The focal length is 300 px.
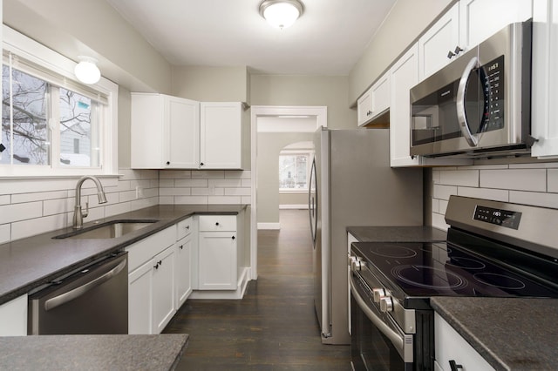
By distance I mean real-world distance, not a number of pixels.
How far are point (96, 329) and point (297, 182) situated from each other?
30.6 feet

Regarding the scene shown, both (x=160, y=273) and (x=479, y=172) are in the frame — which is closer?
(x=479, y=172)

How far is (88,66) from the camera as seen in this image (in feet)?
6.48

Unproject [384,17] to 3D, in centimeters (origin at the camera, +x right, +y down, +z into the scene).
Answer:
(81, -129, 228)

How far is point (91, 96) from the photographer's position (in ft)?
7.68

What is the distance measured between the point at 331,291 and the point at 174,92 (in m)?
2.63

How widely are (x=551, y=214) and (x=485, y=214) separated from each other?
33 centimetres

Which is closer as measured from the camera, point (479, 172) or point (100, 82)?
point (479, 172)

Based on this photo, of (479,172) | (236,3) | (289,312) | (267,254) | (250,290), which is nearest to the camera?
(479,172)

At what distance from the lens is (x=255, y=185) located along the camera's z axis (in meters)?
3.51

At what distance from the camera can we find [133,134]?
2.91m

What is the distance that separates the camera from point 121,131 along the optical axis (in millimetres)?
2758

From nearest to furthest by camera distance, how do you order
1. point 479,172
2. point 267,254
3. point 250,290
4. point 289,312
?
point 479,172 → point 289,312 → point 250,290 → point 267,254

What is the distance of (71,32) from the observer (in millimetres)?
1676

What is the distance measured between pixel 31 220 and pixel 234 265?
166 centimetres

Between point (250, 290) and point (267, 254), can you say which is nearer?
point (250, 290)

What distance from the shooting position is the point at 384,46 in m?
2.30

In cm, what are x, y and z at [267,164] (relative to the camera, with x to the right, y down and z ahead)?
(-29, -53, 739)

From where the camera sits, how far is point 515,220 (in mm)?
1253

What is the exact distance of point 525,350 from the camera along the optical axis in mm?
639

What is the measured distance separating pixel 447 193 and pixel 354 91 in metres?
1.72

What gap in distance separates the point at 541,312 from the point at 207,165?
9.38 feet

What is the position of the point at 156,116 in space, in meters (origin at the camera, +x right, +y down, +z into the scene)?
(-1.20, -0.68, 2.91)
